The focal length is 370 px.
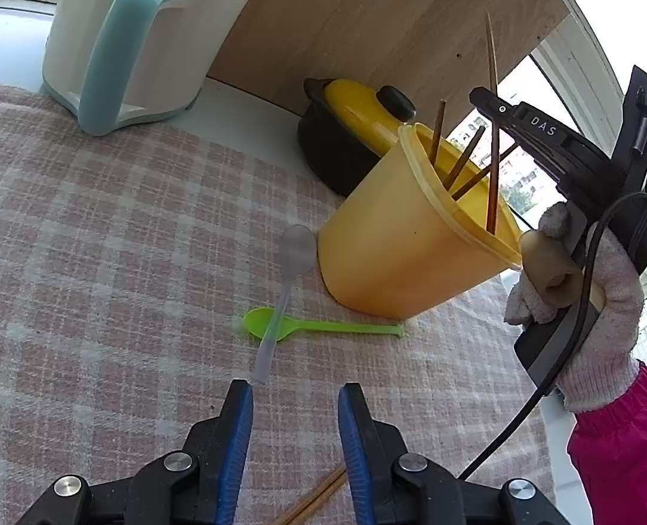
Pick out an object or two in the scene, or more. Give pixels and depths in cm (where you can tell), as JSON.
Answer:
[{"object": "yellow utensil cup", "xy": [406, 233], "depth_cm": 25.5}, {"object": "clear spoon", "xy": [289, 280]}, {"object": "green spoon", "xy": [322, 327], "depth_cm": 28.9}, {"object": "yellow lid", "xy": [352, 120], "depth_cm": 36.6}, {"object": "teal handle", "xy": [137, 36], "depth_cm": 18.3}]

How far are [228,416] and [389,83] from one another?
1.605ft

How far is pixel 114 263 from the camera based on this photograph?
0.708 ft

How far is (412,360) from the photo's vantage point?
0.345 m

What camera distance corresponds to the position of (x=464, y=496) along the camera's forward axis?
64mm

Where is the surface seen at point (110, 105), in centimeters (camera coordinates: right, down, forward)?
(-14.8, -11.7, 21.4)

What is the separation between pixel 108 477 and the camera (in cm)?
14.6

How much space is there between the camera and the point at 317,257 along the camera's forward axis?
340 millimetres

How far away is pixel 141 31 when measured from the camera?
0.183m

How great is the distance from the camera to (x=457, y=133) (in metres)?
0.684

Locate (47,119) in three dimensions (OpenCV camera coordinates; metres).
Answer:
(-0.229, -0.131, 0.231)

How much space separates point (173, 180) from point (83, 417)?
0.201 m

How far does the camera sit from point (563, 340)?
0.621 ft

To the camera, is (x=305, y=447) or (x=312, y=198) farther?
(x=312, y=198)

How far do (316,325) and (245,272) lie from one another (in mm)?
69

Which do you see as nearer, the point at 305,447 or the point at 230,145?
the point at 305,447

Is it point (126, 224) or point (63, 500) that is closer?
point (63, 500)

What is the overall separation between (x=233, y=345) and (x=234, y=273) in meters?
0.059
